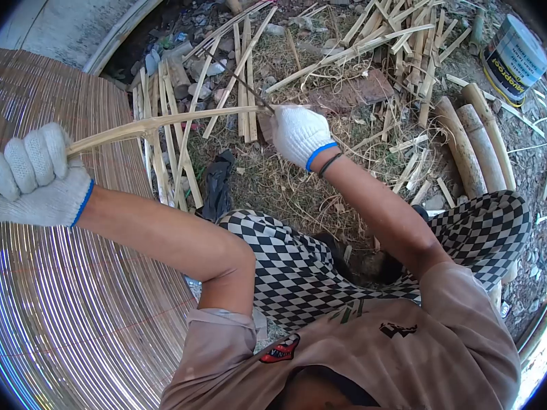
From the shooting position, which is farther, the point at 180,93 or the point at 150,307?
the point at 180,93

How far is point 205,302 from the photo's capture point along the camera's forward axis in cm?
26.7

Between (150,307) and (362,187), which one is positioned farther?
(150,307)

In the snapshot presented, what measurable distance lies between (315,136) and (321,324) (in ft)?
0.977

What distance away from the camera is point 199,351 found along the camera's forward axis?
20.3 cm

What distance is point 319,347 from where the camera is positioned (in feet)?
0.674

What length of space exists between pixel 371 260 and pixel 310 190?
0.315 m

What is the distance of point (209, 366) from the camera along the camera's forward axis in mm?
185

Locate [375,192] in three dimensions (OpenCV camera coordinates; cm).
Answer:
(15.0, -1.8, 28.5)

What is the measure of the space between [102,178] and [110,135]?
52.5cm

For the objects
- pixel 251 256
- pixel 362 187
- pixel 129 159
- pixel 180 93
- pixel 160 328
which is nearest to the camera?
pixel 362 187

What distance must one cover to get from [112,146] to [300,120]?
744 millimetres

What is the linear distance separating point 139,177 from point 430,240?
0.905 meters

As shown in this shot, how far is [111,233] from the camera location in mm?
180

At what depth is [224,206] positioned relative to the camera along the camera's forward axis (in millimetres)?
739

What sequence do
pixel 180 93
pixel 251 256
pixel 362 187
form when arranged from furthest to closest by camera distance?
pixel 180 93 → pixel 251 256 → pixel 362 187

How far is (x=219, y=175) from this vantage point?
60.2 cm

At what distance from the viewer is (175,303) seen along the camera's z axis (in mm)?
570

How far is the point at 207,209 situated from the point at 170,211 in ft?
1.348

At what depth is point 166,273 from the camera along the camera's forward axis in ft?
2.028

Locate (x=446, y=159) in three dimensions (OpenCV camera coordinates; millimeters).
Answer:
(619, -162, 546)

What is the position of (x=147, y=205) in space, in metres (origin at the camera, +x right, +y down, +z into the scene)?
(-0.145, 0.000, 0.211)

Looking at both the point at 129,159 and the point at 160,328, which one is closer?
the point at 160,328
